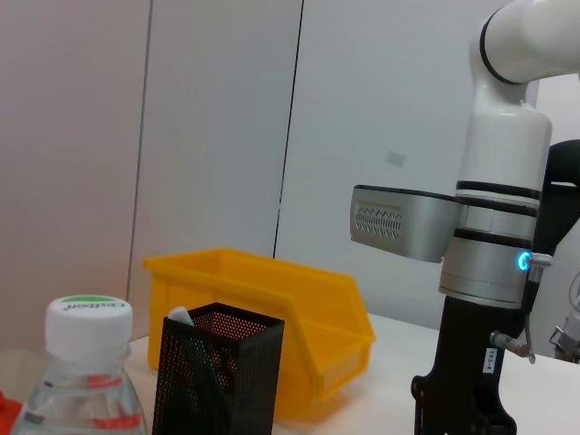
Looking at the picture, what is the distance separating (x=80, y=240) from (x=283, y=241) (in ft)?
1.582

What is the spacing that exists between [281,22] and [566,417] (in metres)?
0.686

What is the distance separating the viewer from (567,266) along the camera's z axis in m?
2.388

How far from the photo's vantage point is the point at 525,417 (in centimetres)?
60.1

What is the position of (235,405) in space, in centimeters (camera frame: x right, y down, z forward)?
(-4.0, 13.9, 41.2)

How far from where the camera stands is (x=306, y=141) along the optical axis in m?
0.990

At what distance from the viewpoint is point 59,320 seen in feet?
0.684

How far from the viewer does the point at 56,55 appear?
51.9 cm

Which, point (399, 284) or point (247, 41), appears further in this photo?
point (399, 284)

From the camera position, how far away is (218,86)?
768 millimetres

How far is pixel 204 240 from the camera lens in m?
0.799

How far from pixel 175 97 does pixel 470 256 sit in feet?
1.384

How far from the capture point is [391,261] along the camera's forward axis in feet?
3.154

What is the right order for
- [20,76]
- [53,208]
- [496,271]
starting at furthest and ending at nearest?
[53,208] → [20,76] → [496,271]

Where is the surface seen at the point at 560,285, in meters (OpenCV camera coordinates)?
(1.146, 0.288, 2.401)

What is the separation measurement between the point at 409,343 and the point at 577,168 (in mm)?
1712

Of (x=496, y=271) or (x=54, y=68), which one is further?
(x=54, y=68)

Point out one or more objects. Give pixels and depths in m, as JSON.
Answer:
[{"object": "wall", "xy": [395, 158], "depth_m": 0.945}]
